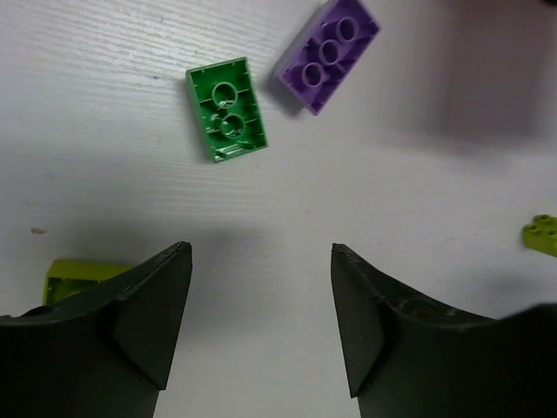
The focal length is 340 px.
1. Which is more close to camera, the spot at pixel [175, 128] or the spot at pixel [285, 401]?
spot at pixel [175, 128]
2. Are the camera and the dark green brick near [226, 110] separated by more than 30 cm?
No
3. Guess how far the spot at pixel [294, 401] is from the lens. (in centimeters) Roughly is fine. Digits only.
28
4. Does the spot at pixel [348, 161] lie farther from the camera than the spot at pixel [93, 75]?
Yes
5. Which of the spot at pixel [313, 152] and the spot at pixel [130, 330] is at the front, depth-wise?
spot at pixel [130, 330]
